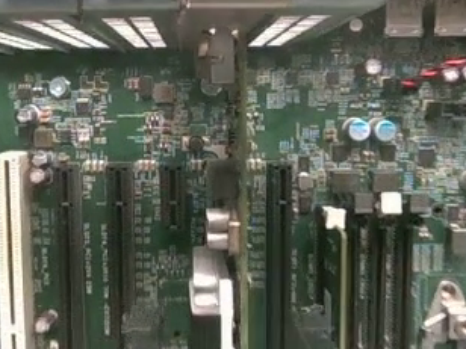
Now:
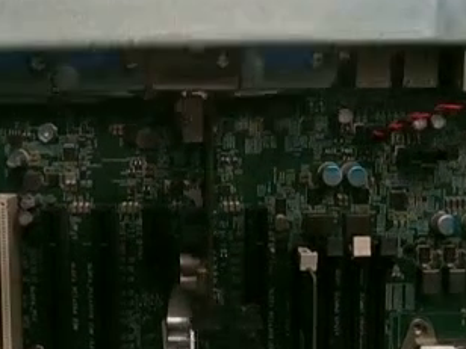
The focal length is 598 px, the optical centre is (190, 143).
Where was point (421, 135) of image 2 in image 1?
[451, 89]
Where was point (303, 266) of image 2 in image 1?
[330, 224]
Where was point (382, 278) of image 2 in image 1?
[409, 239]
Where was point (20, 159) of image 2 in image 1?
[31, 114]
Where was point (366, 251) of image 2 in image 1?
[396, 208]
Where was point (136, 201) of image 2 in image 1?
[153, 159]
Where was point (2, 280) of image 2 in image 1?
[13, 240]
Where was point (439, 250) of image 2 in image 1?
out of view
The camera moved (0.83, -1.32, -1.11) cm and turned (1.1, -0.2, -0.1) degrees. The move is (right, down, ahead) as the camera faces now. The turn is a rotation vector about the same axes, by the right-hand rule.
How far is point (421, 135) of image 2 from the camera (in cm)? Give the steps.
Match in image 1: (451, 89)
Lens distortion: small
With the camera's turn undone = (451, 89) rotated by (-1.1, 0.2, 0.1) degrees = (453, 101)
Disparity in y = 101 − 135 = -34 px
Pixels from centre = 101 − 143 = -42 px
Depth = (focal length × move down − pixels from centre × move ahead) / disparity = (598 × (-1.32) − (-42) × (-1.11)) / (-34) = (-789.36 − 46.62) / (-34) = -835.98 / (-34) = 24.6 cm
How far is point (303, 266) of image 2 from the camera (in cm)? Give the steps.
Match in image 1: (330, 224)
Lens distortion: small
With the camera's turn undone = (330, 224) rotated by (-1.1, 0.2, 0.1) degrees = (332, 236)
Disparity in y = 236 − 266 = -30 px
Pixels from centre = 236 − 143 = 93 px
Depth = (focal length × move down − pixels from centre × move ahead) / disparity = (598 × (-1.32) − 93 × (-1.11)) / (-30) = (-789.36 − (-103.23)) / (-30) = -686.13 / (-30) = 22.9 cm
